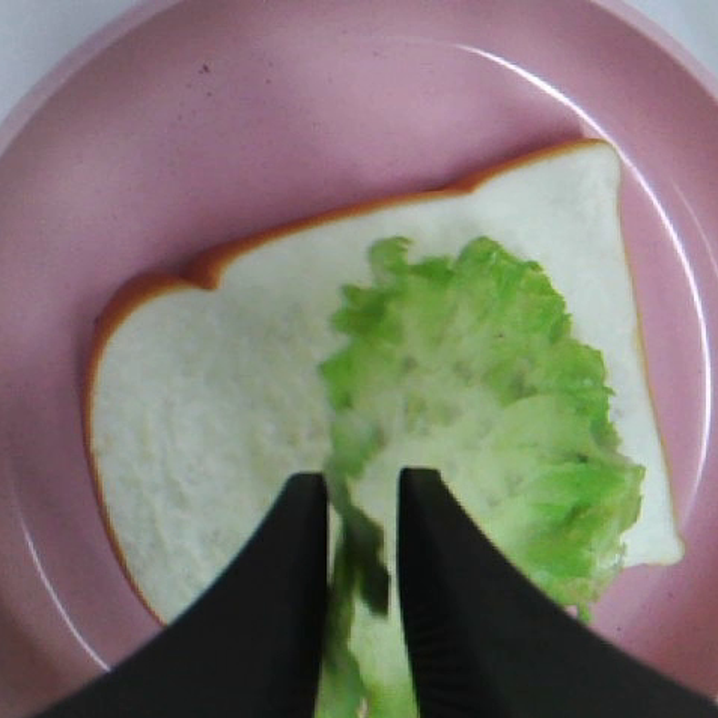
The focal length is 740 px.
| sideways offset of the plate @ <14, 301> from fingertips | 7 centimeters to the left |
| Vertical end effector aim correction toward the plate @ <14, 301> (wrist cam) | up |
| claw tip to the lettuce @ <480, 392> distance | 5 centimeters |
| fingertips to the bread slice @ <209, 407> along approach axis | 4 centimeters |
